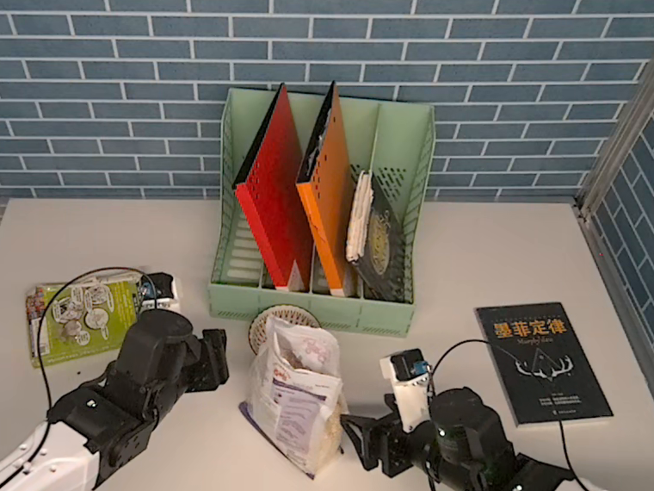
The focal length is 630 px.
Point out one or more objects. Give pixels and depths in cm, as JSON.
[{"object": "dark patterned book in organizer", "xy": [385, 266], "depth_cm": 101.6}, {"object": "mint green file organizer", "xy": [395, 138], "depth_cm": 105.0}, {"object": "orange folder", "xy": [329, 197], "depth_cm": 93.5}, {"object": "red folder", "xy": [272, 197], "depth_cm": 87.6}]
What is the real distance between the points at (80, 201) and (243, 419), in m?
0.583
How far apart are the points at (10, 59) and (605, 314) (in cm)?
108.2
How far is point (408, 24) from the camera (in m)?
0.981
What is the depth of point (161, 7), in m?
0.962
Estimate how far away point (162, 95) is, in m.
1.083
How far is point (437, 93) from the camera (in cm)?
107.7
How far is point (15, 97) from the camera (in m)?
1.086
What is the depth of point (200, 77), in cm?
105.6
